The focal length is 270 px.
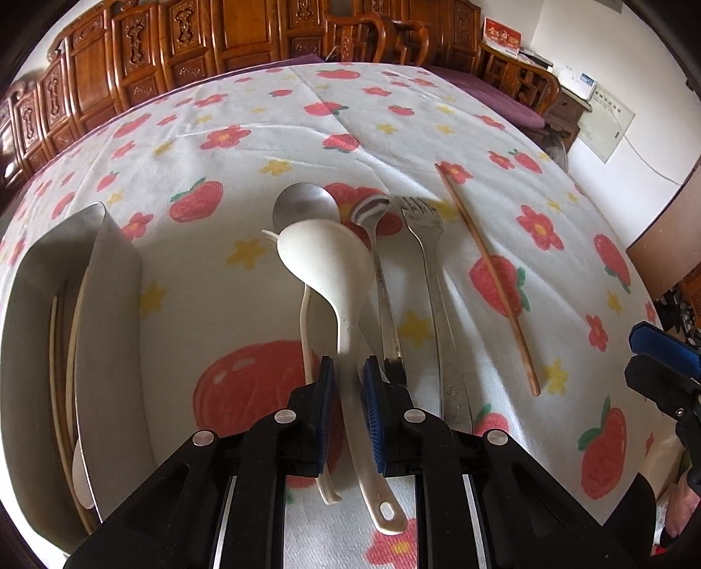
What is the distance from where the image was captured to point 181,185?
18.9 cm

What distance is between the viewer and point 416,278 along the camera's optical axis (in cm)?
16.0

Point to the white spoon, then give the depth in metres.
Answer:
(327, 262), 0.125 metres

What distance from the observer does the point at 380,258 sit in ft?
0.54

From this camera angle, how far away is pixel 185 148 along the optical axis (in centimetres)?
21.9

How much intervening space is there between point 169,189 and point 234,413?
0.20 metres

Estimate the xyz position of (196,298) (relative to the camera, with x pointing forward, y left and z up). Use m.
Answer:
(0.142, 0.091, 0.000)

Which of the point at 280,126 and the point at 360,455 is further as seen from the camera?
the point at 280,126

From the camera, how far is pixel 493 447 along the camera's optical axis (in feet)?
0.20

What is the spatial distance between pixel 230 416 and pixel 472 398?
0.411 feet

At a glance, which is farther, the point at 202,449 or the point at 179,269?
the point at 179,269

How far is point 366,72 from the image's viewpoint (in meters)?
0.37

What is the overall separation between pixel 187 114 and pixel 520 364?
1.565ft

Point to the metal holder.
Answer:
[112,271]

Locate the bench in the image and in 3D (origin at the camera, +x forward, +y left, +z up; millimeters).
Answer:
[504, 98], at (707, -604, 784)

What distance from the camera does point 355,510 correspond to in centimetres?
9.8

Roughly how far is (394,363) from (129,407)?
14.3cm

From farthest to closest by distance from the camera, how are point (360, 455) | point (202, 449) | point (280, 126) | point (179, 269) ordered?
point (280, 126) > point (179, 269) > point (360, 455) > point (202, 449)

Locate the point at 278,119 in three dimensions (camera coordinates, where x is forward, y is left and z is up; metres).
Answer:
(0.249, 0.081, 0.203)

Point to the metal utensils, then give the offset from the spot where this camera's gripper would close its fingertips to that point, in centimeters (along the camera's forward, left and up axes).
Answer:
(383, 289), offset (2.3, -1.9, 3.9)

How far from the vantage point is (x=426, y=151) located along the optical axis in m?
0.23
